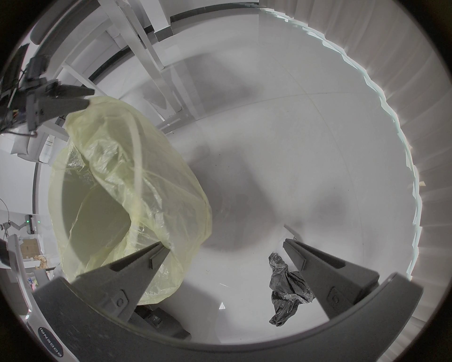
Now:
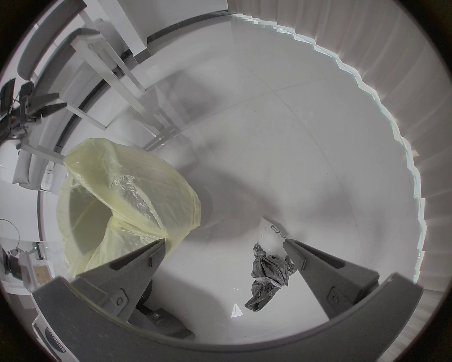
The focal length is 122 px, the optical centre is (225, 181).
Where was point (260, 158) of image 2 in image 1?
[289, 164]
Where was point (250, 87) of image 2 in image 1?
[283, 84]
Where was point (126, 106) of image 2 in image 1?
[140, 82]
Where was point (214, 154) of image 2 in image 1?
[240, 150]
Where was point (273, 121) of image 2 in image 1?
[304, 126]
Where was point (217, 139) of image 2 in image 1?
[244, 134]
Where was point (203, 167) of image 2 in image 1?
[226, 162]
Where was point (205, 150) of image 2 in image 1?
[230, 144]
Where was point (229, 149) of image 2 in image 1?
[256, 147]
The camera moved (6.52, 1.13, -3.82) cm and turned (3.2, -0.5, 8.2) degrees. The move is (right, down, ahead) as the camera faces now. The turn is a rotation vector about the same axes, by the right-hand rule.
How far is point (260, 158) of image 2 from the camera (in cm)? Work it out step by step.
Same point in image 1: (289, 164)
Lens distortion: too large to triangulate
Estimated depth ≈ 34.8 cm
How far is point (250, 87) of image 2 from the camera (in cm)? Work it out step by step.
Same point in image 1: (283, 84)
Lens distortion: too large to triangulate
Estimated depth ≈ 41.0 cm
